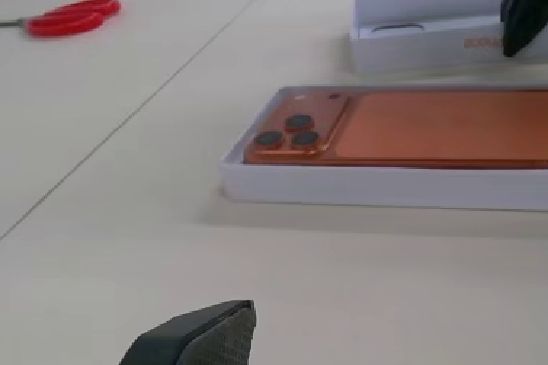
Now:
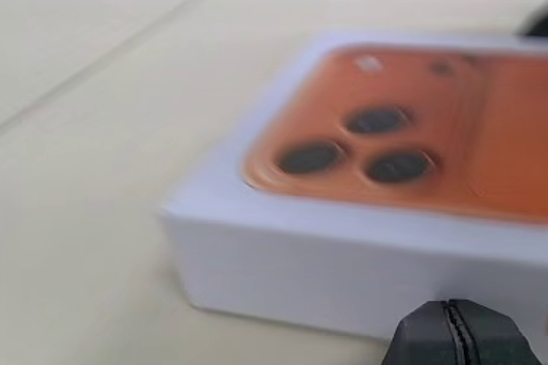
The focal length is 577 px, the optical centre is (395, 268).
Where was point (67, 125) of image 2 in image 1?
[138, 138]
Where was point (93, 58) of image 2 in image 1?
[139, 101]
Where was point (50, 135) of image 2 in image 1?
[130, 144]
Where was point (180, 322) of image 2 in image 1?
[225, 206]
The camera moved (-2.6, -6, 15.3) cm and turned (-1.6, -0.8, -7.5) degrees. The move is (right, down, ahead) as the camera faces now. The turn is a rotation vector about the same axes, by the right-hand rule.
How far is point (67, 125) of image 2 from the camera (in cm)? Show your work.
Match in image 1: (138, 138)
Lens distortion: small
Without the rotation = (138, 138) rotated by (1.6, 0.8, 7.5) degrees = (166, 90)
Disparity in x = 166 − 67 = 99 px
Pixels from centre = 166 − 395 = -229 px
Depth = (focal length × move right − pixels from centre × move ahead) ÷ disparity = (577 × (-2.6) − (-229) × 15.3) ÷ 99 = (-1500.2 − (-3503.7)) ÷ 99 = 2003.5 ÷ 99 = 20.2 cm
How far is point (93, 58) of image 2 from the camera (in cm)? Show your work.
Match in image 1: (139, 101)
Lens distortion: small
Without the rotation = (139, 101) rotated by (1.6, 0.8, 7.5) degrees = (171, 53)
Disparity in x = 171 − 93 = 78 px
Pixels from centre = 171 − 395 = -224 px
Depth = (focal length × move right − pixels from centre × move ahead) ÷ disparity = (577 × (-2.6) − (-224) × 15.3) ÷ 78 = (-1500.2 − (-3427.2)) ÷ 78 = 1927 ÷ 78 = 24.7 cm
